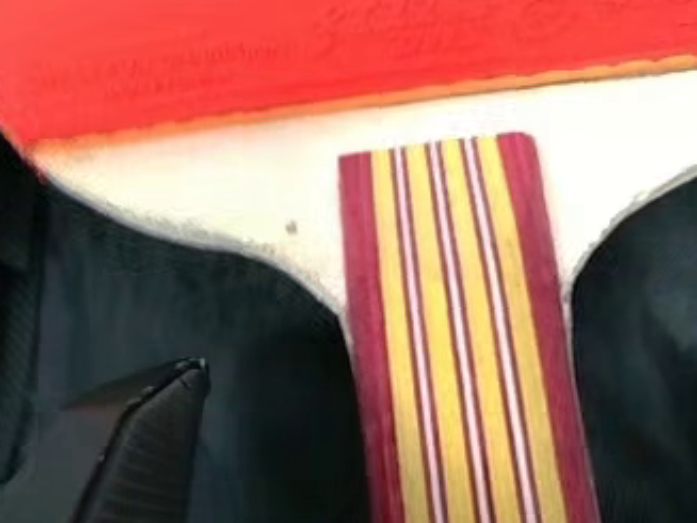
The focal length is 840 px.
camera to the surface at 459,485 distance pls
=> About 9 cm.
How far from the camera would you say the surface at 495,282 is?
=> Estimated at 10 cm.
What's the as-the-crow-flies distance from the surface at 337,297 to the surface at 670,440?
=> Looks like 5 cm.
